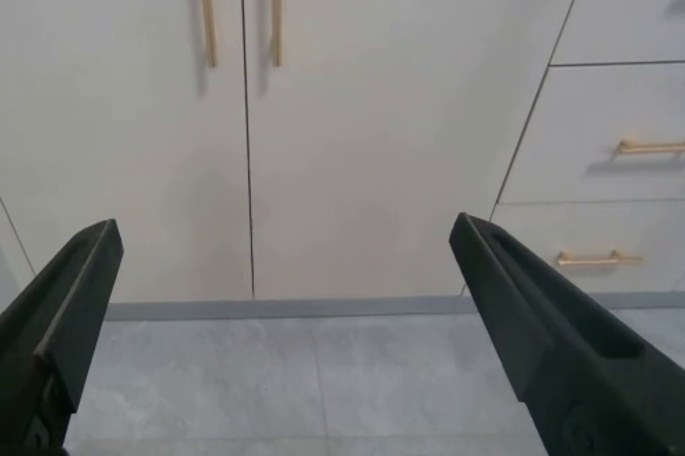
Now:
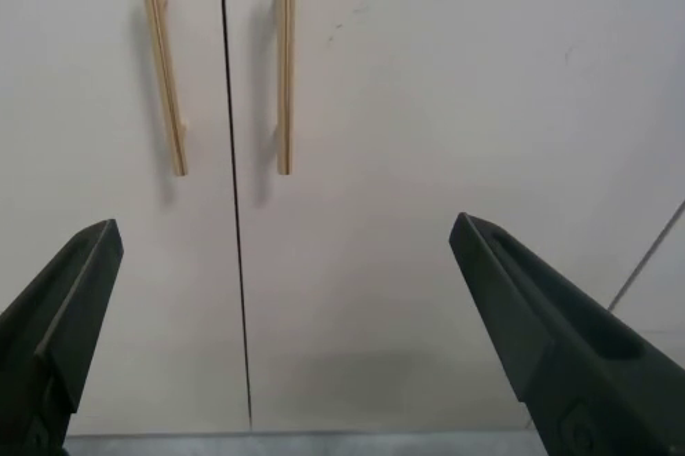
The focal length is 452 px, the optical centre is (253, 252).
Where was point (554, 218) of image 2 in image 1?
[451, 107]
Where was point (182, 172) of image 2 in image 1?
[214, 66]
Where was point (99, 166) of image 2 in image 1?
[163, 63]
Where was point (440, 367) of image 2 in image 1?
[389, 235]
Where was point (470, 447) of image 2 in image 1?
[422, 324]
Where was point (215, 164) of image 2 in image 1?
[234, 63]
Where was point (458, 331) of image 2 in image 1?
[398, 201]
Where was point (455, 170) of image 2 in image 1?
[382, 70]
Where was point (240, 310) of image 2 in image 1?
[247, 179]
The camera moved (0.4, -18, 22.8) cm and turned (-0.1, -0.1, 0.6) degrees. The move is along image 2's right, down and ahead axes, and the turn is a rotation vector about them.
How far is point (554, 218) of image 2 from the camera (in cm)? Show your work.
Match in image 1: (451, 107)
Lens distortion: small
Corrected for the turn = (451, 107) rotated by (0.1, 0.1, -0.6) degrees = (451, 104)
Disparity in y = 104 - 218 = -114 px
Pixels from centre = 104 - 252 = -148 px
Depth = (focal length × move down - pixels from centre × move ahead) / disparity = (452 × (-18) - (-148) × 22.8) / (-114) = (-8136 - (-3374.4)) / (-114) = -4761.6 / (-114) = 41.8 cm
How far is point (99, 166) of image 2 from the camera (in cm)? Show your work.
Match in image 1: (163, 63)
Lens distortion: small
Corrected for the turn = (163, 63) rotated by (0.1, 0.1, -0.6) degrees = (162, 63)
Disparity in y = 63 - 166 = -103 px
Pixels from centre = 63 - 252 = -189 px
Depth = (focal length × move down - pixels from centre × move ahead) / disparity = (452 × (-18) - (-189) × 22.8) / (-103) = (-8136 - (-4309.2)) / (-103) = -3826.8 / (-103) = 37.2 cm
